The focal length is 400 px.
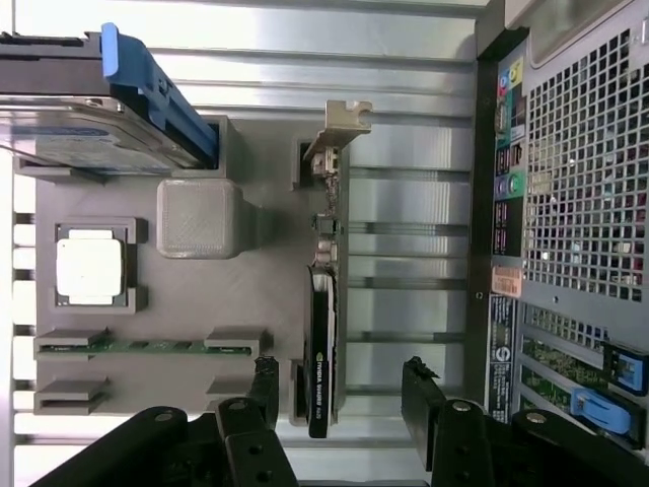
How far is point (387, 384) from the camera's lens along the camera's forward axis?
0.294 meters

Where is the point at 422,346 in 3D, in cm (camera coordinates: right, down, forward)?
(7.3, 7.2, 29.3)

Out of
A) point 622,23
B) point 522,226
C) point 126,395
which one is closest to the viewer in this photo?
point 622,23

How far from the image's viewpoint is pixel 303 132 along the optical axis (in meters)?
0.279

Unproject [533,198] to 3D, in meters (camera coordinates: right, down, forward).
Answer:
(0.119, -0.028, 0.225)

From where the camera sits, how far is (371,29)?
0.928 feet

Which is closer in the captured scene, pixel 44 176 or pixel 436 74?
pixel 44 176

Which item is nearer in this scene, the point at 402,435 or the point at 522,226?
the point at 522,226

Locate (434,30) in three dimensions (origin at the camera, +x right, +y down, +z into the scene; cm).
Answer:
(8.0, -15.6, 28.4)

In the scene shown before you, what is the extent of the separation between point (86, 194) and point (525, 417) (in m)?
0.287

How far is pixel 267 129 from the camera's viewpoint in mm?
278

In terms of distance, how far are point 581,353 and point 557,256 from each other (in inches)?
1.90

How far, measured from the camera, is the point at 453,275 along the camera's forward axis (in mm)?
292

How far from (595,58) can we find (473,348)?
0.186 metres

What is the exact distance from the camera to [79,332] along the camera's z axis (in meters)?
0.268

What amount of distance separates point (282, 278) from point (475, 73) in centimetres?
19.6

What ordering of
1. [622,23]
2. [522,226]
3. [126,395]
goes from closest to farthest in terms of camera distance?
[622,23]
[522,226]
[126,395]

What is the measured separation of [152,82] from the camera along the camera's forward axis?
139mm

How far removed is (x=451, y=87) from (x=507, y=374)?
0.680 feet

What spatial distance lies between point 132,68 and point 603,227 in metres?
0.193

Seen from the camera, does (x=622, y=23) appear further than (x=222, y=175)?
No

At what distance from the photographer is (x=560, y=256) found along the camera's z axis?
0.201 meters

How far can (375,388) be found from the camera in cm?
29.4
